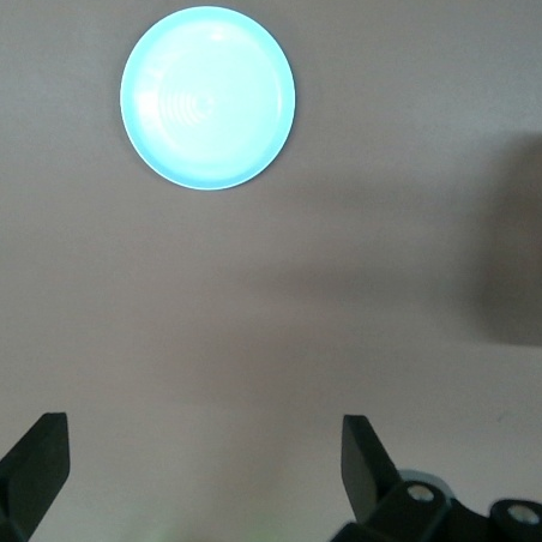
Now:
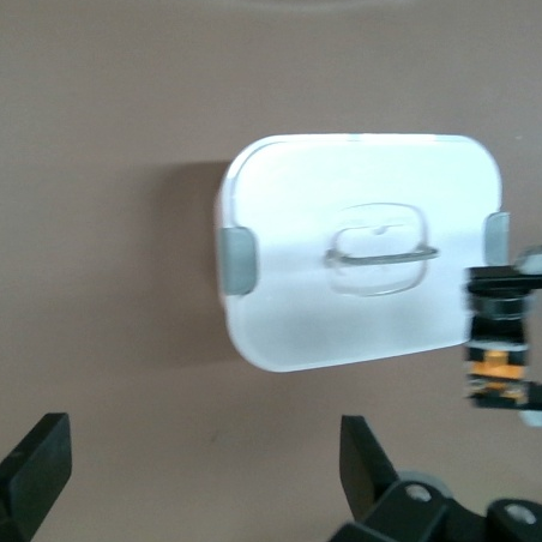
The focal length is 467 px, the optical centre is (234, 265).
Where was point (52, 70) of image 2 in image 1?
[443, 18]
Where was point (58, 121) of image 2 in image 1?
[436, 76]
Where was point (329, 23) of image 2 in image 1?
out of view
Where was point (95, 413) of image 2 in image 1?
[398, 370]
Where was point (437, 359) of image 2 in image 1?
out of view
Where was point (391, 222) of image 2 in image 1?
out of view
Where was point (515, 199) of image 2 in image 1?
out of view
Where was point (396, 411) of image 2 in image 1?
out of view
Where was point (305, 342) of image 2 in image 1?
out of view
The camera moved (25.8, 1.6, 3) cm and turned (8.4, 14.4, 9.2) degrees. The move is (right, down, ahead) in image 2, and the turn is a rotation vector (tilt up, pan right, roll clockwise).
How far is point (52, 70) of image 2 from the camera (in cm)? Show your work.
In image 1: (443, 18)
Lens distortion: small
With the camera's turn undone = (443, 18) rotated by (-8.4, -14.4, -9.2) degrees = (275, 95)
Disparity in x = 275 - 52 = 223 px
Pixels from centre = 275 - 234 = 41 px
Depth = (focal length * move right - pixels from centre * move ahead) / disparity = (467 * 25.8 - 41 * 3) / 223 = (12048.6 - 123) / 223 = 11925.6 / 223 = 53.5 cm
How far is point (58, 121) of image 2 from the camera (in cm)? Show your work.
In image 1: (436, 76)
Lens distortion: small
With the camera's turn undone = (436, 76) rotated by (-8.4, -14.4, -9.2) degrees = (279, 143)
Disparity in x = 279 - 58 = 221 px
Pixels from centre = 279 - 234 = 45 px
Depth = (focal length * move right - pixels from centre * move ahead) / disparity = (467 * 25.8 - 45 * 3) / 221 = (12048.6 - 135) / 221 = 11913.6 / 221 = 53.9 cm
